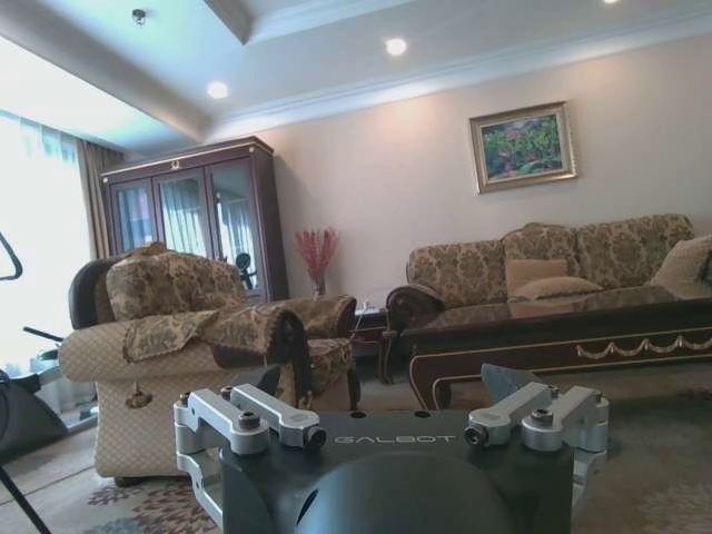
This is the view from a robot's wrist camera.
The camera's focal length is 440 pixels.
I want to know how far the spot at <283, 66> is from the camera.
It's 343.4 centimetres away.
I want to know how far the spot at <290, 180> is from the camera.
It's 402.4 centimetres away.
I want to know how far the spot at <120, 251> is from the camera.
It's 386.9 centimetres away.
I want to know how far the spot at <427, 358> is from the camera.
It's 165.2 centimetres away.
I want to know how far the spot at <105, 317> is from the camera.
It's 176.7 centimetres away.
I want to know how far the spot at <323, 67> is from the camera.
It's 353.2 centimetres away.
